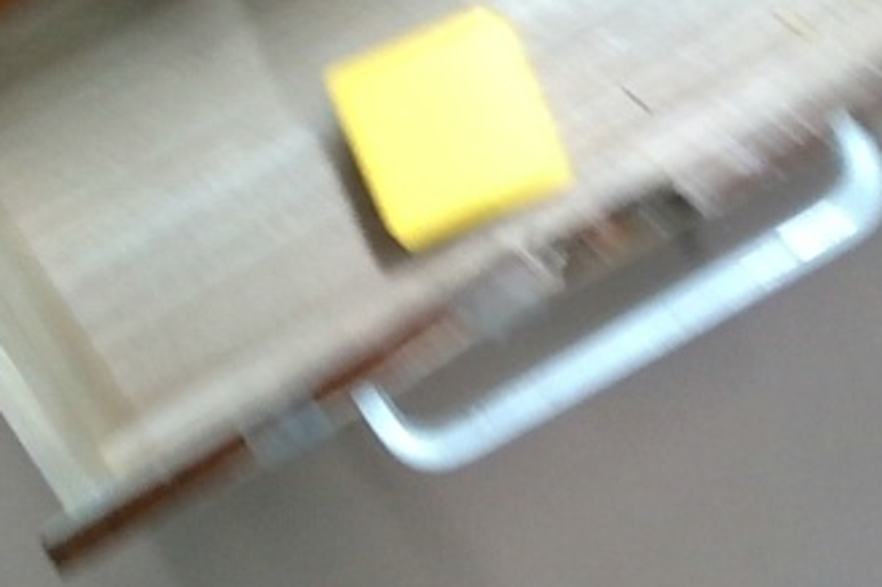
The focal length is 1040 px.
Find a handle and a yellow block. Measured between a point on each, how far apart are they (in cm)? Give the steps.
Handle: pixel (843, 215), depth ≈ 30.3 cm
Yellow block: pixel (443, 113), depth ≈ 26.8 cm
Difference in the image plane ≈ 11.5 cm
Depth difference = 30.3 - 26.8 = 3.5 cm
Distance = √(difference in the image plane² + depth difference²) = √(11.5² + 3.5²) = 12.0 cm
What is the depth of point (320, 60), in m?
0.311
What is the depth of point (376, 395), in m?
0.258
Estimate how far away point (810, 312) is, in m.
0.461
